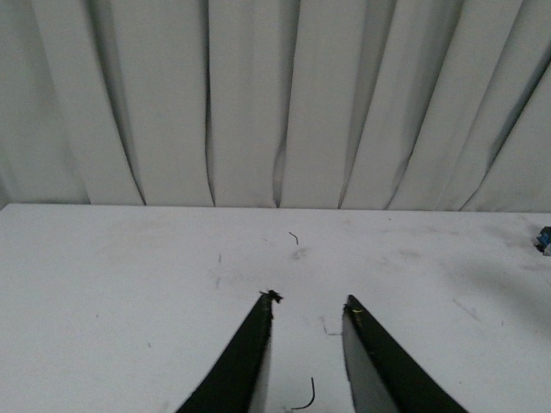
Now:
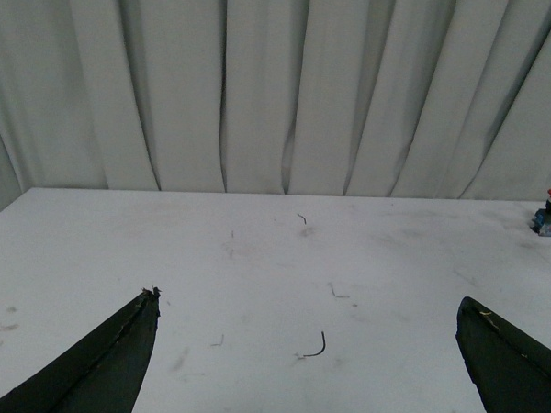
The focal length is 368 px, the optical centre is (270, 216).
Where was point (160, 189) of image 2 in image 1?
[145, 204]
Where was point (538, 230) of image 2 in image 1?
[543, 249]
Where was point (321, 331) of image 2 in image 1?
[311, 378]
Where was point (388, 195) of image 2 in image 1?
[386, 207]
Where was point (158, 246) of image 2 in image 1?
[140, 273]
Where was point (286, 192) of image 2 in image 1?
[277, 205]
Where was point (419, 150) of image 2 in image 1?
[419, 164]
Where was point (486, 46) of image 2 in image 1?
[494, 56]
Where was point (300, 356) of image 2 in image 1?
[288, 409]
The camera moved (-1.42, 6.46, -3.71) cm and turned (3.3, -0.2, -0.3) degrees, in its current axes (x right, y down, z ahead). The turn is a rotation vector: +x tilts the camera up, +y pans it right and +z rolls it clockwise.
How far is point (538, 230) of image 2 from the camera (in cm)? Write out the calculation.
Match in image 1: (543, 249)
Lens distortion: small
With the camera's turn undone = (543, 249) rotated by (-3.3, 0.2, 0.3) degrees = (547, 272)
Shift in y = 272 − 230 = 42 px
Pixels from centre = 272 − 216 = 56 px
Depth = (focal length × move down − pixels from centre × move ahead) / shift = (368 × 6.46 − 56 × (-3.71)) / 42 = (2377.28 − (-207.76)) / 42 = 2585.04 / 42 = 61.5 cm
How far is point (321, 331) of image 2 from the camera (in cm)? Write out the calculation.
Match in image 1: (311, 378)
Lens distortion: small
With the camera's turn undone = (311, 378) rotated by (-3.3, 0.2, 0.3) degrees = (313, 404)
Shift in y = 404 − 331 = 73 px
Pixels from centre = 404 − 216 = 188 px
Depth = (focal length × move down − pixels from centre × move ahead) / shift = (368 × 6.46 − 188 × (-3.71)) / 73 = (2377.28 − (-697.48)) / 73 = 3074.76 / 73 = 42.1 cm
